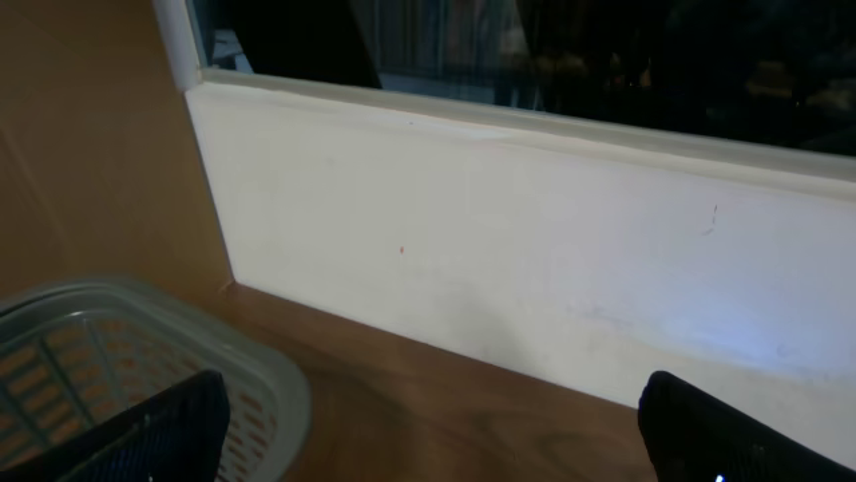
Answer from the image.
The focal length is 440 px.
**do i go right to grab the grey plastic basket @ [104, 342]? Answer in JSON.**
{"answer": false}

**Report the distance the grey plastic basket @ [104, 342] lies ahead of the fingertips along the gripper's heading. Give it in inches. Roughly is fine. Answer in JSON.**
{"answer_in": 10}

